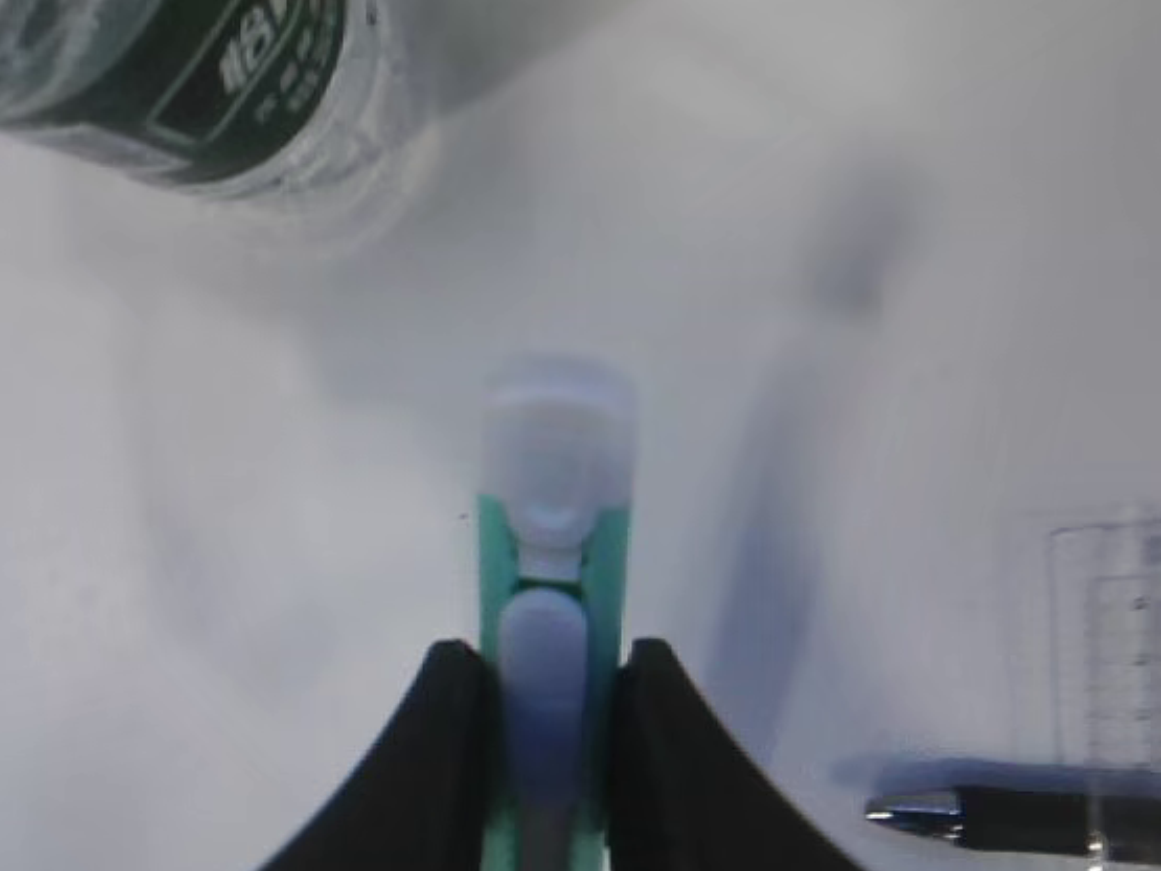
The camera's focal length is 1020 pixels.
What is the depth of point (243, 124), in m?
0.16
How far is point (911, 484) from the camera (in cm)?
19.9
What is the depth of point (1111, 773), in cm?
20.0
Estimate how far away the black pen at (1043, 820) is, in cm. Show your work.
Physical span ≈ 1.1 cm
Endpoints: (1039, 853), (1048, 793)
Span in the image = √((1048 - 1039)² + (853 - 793)²) = 61 px
Distance = focal length × physical span / span in the image = 1020 × 1.1 / 61 = 18.4 cm
